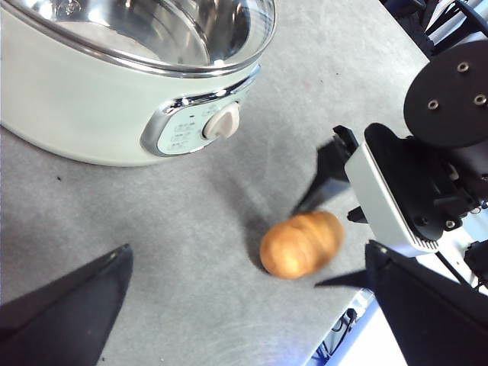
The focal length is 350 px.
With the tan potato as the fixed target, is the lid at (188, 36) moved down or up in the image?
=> Down.
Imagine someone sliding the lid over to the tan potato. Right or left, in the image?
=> Right.
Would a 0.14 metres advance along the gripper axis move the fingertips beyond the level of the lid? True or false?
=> False.
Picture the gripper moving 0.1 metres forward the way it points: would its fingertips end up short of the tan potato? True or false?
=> True.
